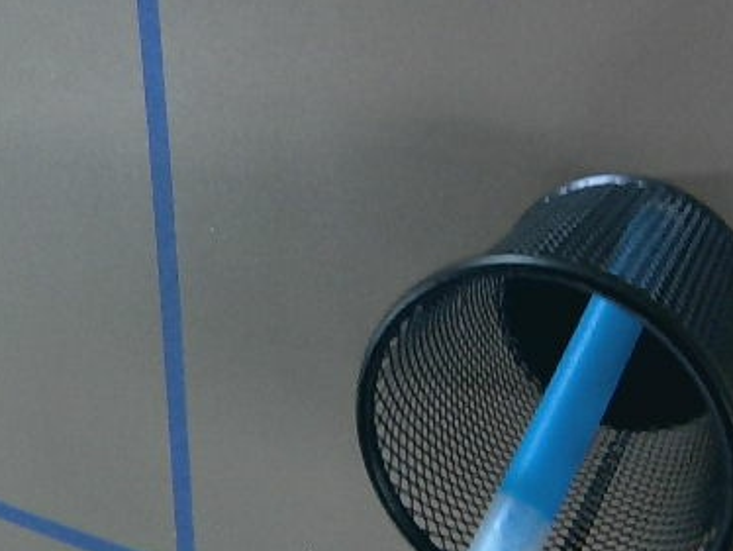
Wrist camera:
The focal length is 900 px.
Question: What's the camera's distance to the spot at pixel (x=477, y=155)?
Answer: It's about 320 mm away.

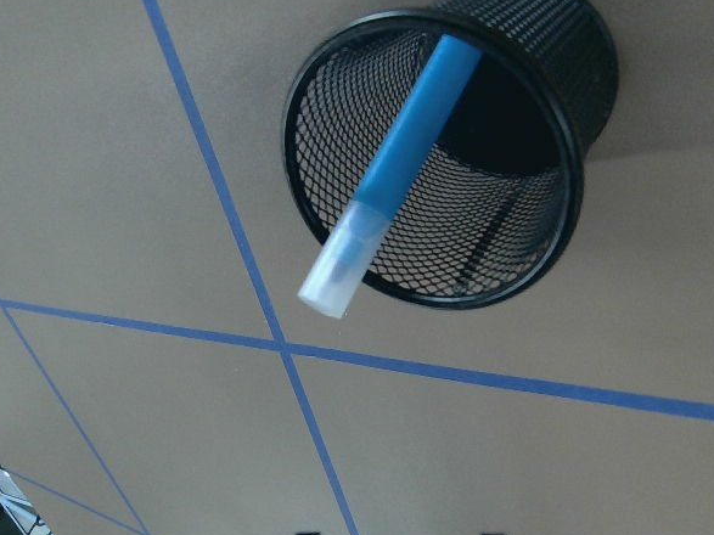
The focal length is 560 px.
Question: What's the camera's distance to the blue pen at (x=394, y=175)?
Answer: It's about 181 mm away.

